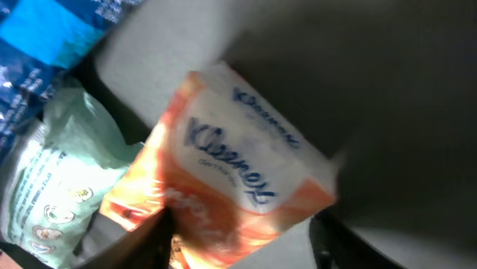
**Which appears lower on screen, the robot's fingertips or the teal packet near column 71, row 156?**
the robot's fingertips

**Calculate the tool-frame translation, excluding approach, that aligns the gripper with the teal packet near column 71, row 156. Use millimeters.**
62mm left; 25mm up

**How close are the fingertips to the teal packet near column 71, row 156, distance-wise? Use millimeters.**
67mm

